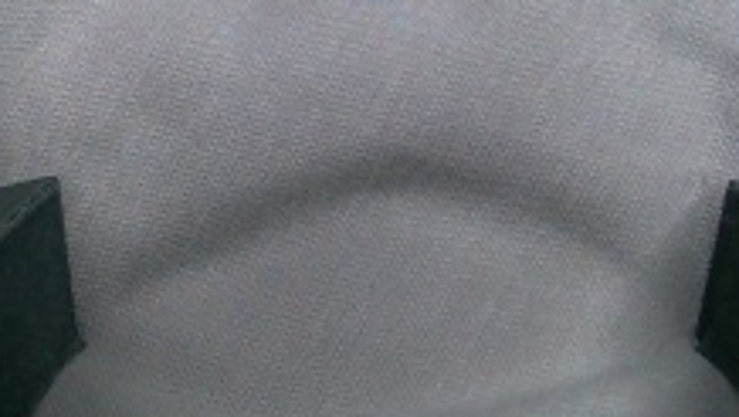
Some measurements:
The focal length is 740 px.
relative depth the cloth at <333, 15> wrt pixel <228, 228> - 25 millimeters
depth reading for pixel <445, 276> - 96 millimeters
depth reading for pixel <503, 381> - 93 millimeters
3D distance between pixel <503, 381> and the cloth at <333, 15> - 67 millimeters
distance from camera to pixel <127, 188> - 98 millimeters
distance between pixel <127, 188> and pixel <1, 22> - 36 millimeters
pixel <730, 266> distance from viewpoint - 93 millimeters
